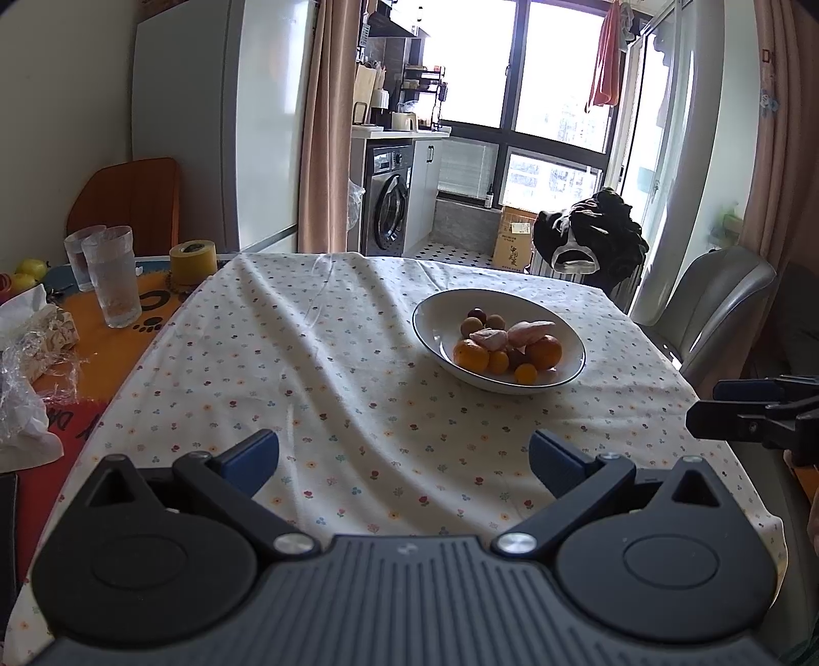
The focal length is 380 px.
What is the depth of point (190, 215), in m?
1.008
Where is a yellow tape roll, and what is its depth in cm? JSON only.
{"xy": [194, 257], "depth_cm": 52.2}
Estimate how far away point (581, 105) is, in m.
2.172
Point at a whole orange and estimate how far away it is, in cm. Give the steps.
Pixel: (470, 357)
Edge pixels: (453, 349), (488, 362)
Apparent span = sqrt((488 - 453)^2 + (362 - 349)^2) = 37 px
Actual span: about 3.8 cm
Depth = focal length * actual span / apparent span = 380 * 3.8 / 37 = 39.0 cm
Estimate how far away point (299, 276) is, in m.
0.581
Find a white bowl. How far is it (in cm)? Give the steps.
Pixel: (439, 315)
Edge pixels: (413, 314), (581, 370)
Apparent span = sqrt((581 - 413)^2 + (370 - 314)^2) = 177 px
Actual span: about 20.4 cm
Depth = focal length * actual span / apparent span = 380 * 20.4 / 177 = 43.8 cm
